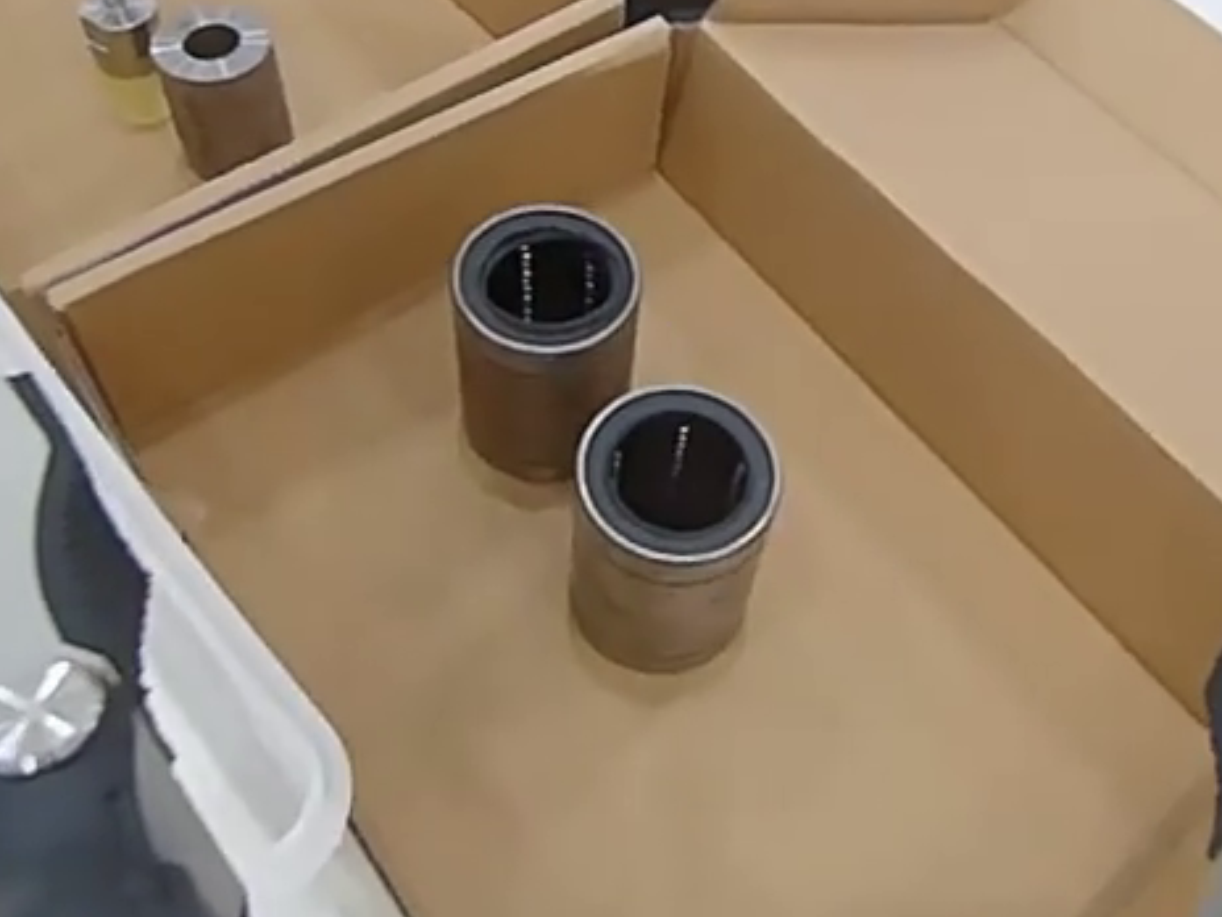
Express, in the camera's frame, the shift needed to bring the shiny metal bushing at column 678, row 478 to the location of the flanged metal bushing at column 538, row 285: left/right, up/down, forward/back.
4.2 centimetres to the left / 5.3 centimetres up / 2.0 centimetres forward

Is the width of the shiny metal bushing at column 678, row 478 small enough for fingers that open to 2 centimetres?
Nope

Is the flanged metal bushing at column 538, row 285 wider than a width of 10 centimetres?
Nope

